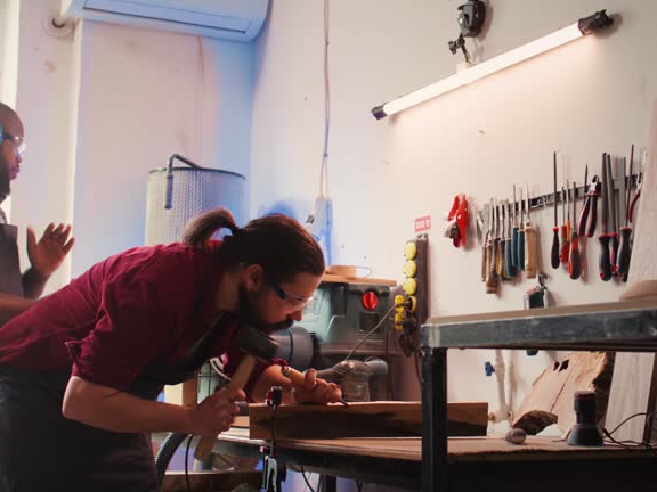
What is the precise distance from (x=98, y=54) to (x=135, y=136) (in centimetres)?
45

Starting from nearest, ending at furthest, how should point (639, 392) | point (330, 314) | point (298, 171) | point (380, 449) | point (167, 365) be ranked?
point (380, 449)
point (167, 365)
point (639, 392)
point (330, 314)
point (298, 171)

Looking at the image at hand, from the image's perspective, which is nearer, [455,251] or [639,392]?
[639,392]

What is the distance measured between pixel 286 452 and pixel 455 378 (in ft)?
4.18

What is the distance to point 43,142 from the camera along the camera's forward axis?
4.47 meters

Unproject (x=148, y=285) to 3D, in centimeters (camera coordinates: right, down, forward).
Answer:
(-31, 7, 153)

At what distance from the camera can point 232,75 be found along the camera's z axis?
15.7 ft

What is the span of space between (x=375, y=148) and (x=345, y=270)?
60cm

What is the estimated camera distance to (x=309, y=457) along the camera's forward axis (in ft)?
5.50

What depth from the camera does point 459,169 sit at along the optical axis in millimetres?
2965

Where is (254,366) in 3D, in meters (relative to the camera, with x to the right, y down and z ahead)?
(-0.17, 0.27, 1.98)

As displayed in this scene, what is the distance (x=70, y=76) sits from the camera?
179 inches

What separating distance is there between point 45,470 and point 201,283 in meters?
0.46

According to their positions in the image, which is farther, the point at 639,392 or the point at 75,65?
the point at 75,65

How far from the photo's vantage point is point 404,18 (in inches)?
131

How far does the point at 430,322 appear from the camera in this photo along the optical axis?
1.19 meters

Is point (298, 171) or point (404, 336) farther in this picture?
point (298, 171)

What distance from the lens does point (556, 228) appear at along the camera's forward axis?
247 cm

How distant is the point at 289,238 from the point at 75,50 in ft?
10.7

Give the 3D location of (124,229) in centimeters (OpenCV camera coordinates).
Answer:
(-104, -8, 446)

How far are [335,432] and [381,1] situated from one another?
2171mm

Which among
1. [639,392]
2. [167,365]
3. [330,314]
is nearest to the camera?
[167,365]

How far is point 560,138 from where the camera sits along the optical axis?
253cm
